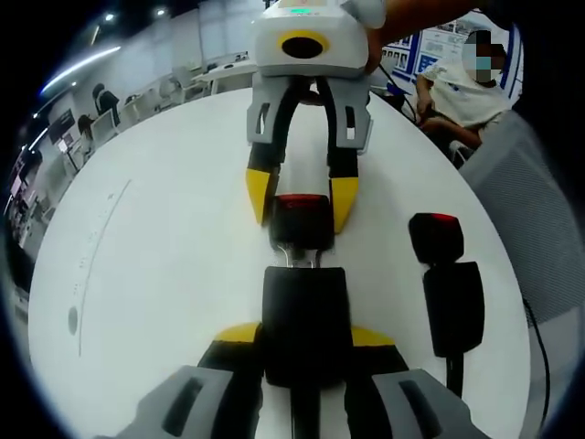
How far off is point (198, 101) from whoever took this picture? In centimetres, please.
Its depth is about 46 centimetres.
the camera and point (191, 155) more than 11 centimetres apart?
Yes.
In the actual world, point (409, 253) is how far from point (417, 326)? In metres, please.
It comes to 0.07 metres.
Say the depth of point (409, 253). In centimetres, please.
About 16 centimetres.
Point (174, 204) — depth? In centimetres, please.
19 centimetres from the camera.
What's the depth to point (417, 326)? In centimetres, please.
Point (417, 326) sits about 12 centimetres away.
